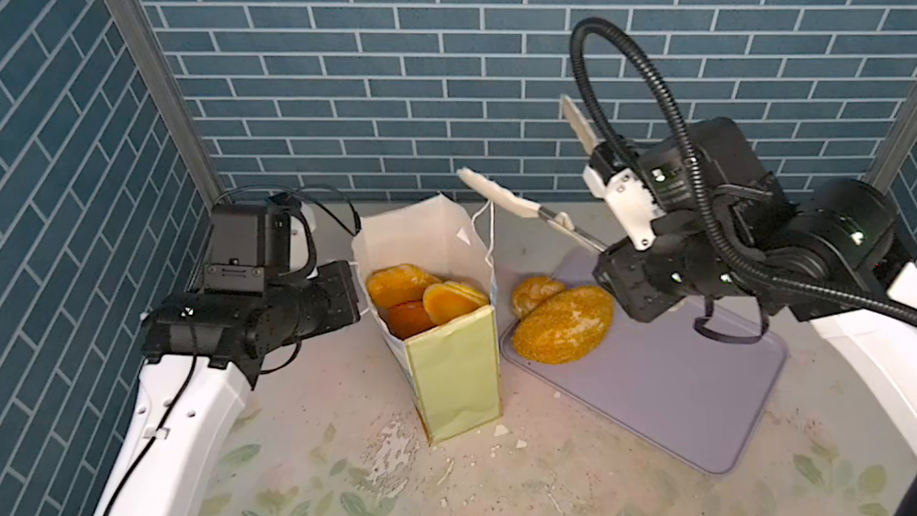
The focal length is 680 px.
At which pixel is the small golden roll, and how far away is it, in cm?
(528, 295), 104.4 cm
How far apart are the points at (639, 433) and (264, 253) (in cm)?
58.7
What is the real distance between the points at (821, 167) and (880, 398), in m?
0.88
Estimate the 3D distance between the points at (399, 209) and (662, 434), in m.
0.47
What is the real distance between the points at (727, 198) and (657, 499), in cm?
57.7
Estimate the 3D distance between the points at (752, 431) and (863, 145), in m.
0.57
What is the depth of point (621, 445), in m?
0.95
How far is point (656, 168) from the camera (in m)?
0.46
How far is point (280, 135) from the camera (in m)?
1.17
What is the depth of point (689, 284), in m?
0.53
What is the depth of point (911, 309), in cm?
38.5
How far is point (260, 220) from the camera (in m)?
0.56
